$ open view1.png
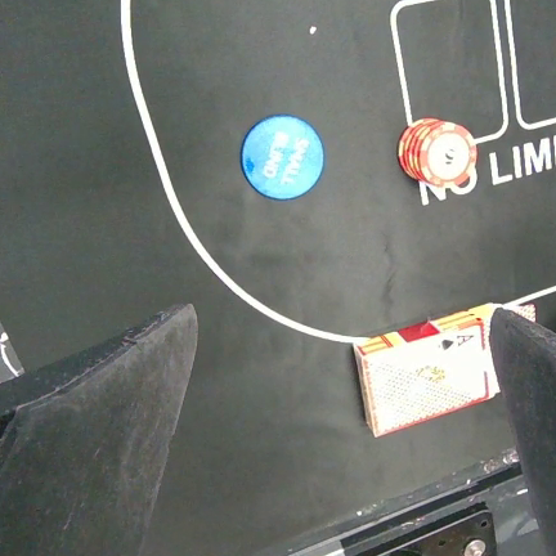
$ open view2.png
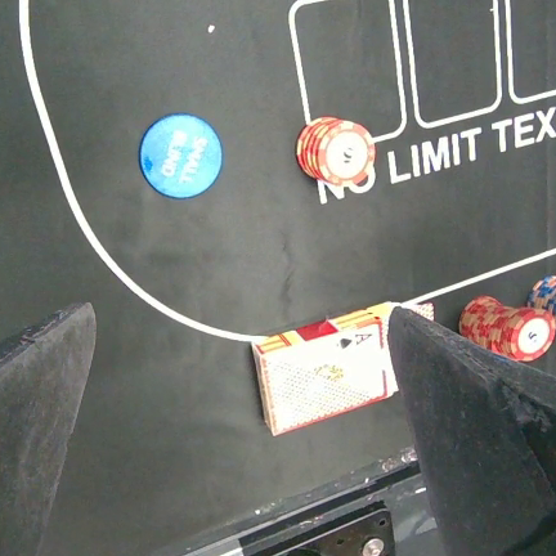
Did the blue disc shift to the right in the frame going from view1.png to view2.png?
no

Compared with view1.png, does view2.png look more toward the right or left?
right

